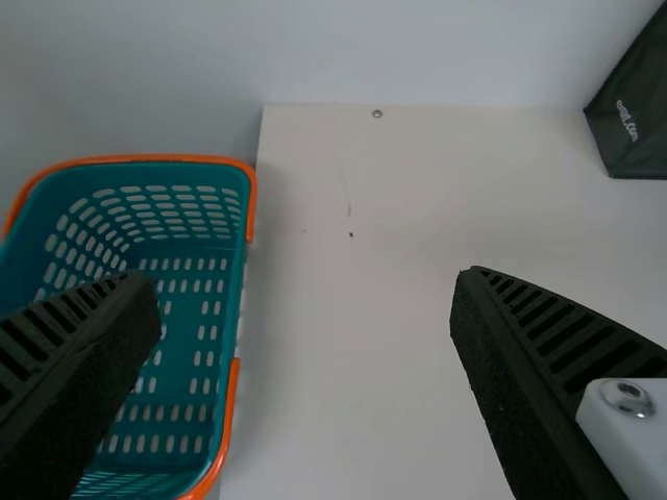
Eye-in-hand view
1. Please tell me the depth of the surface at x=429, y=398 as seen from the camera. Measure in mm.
417
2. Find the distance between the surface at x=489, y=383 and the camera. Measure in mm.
89
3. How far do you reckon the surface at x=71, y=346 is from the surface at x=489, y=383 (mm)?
88
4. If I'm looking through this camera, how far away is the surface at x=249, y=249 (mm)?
497
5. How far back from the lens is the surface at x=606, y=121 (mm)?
549
